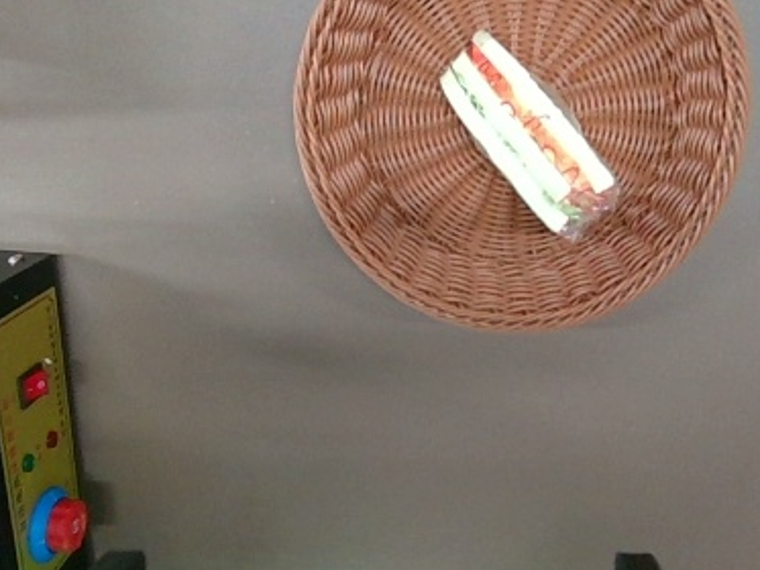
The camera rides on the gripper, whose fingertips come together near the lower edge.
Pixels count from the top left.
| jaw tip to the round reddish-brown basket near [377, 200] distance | 17.0 in |
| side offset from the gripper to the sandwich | right: 2.5 in |
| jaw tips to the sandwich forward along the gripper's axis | 13.3 in |
